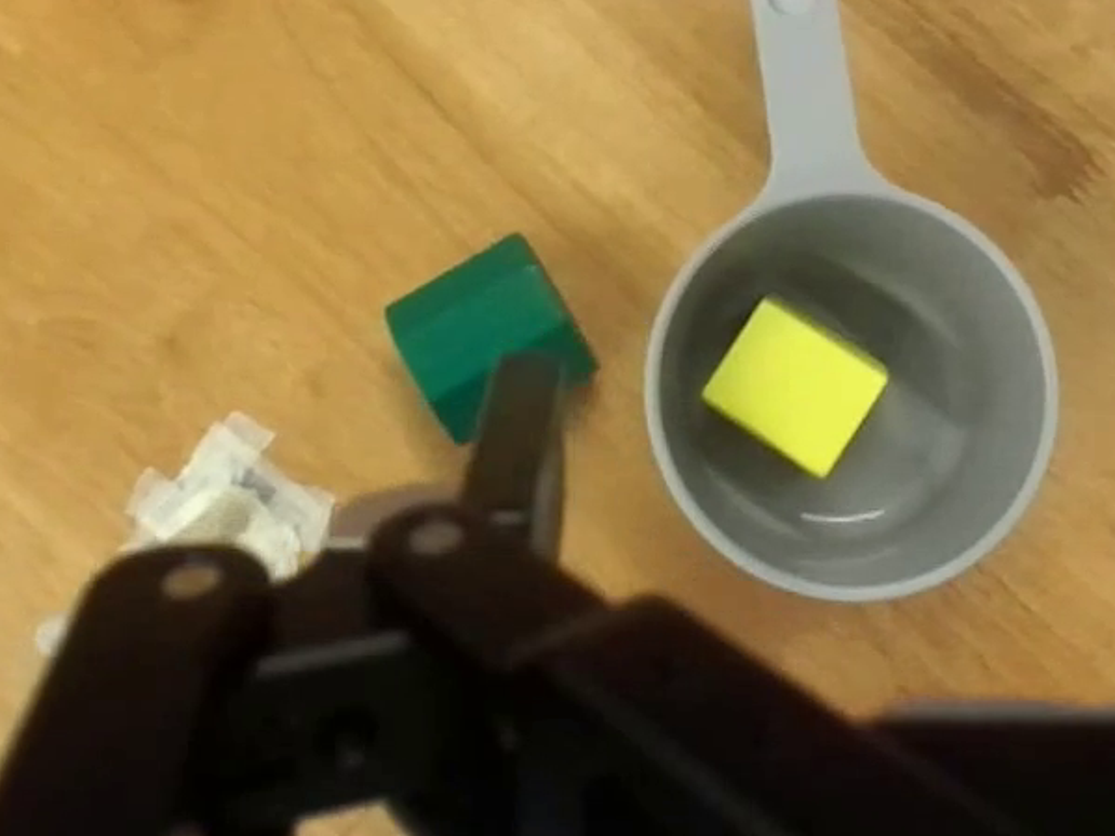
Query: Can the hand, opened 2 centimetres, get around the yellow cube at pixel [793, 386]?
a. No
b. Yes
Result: a
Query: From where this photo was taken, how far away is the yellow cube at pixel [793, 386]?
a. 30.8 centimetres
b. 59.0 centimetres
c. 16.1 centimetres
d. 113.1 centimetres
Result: a
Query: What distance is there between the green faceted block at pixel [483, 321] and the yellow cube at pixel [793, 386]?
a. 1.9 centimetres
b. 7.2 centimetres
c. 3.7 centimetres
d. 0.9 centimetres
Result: b
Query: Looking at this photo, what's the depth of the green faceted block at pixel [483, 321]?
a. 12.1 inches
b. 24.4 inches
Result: a
